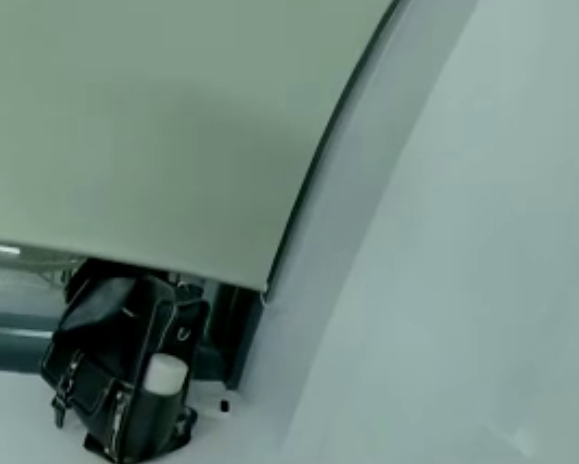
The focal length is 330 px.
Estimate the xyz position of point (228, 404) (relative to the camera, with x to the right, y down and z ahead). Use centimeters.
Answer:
(-15.6, 37.5, 69.1)

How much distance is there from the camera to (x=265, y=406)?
26.19 inches

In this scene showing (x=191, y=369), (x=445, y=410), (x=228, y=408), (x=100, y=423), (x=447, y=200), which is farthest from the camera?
(x=445, y=410)

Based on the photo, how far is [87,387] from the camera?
18.70 inches

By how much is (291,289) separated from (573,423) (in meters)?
1.13

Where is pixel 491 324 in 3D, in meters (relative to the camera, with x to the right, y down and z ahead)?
(0.580, 0.239, 0.809)

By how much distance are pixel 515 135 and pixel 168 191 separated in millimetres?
706

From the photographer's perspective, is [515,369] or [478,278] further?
[515,369]

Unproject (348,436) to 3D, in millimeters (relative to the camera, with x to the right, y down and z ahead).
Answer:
(118, 472, 658)

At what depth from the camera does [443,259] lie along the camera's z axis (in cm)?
64.5

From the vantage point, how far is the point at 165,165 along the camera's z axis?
59.6 centimetres

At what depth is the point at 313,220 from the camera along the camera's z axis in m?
0.70

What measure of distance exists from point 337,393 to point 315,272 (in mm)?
251

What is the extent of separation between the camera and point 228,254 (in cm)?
67.3

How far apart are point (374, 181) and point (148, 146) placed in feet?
1.24

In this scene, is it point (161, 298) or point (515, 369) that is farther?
point (515, 369)

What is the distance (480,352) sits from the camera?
830 millimetres

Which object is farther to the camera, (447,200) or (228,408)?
(228,408)

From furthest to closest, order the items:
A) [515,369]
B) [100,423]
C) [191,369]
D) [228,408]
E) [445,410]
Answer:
[515,369] > [445,410] > [228,408] > [191,369] > [100,423]

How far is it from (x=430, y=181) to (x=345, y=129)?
0.715 feet

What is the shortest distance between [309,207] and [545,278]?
0.83m

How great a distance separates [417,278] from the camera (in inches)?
24.74

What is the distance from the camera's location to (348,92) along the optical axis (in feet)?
2.40
